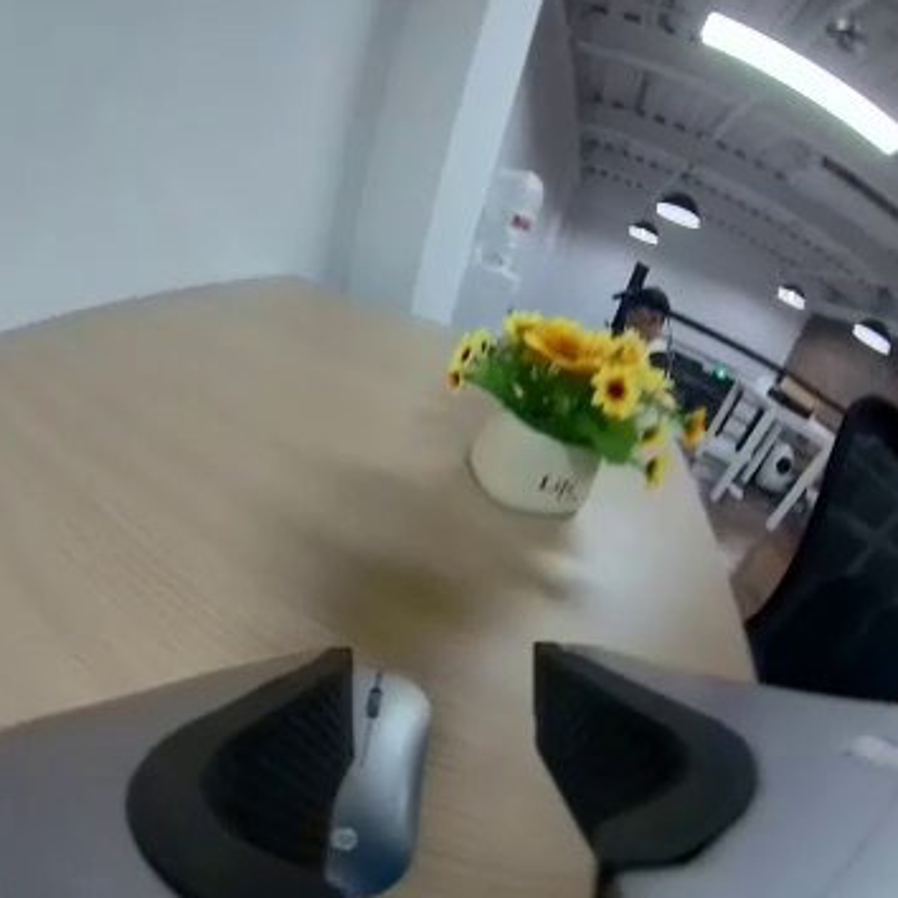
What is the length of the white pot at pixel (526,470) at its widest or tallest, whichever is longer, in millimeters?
118 mm

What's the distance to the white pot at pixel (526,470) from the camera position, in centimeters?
33.5 cm

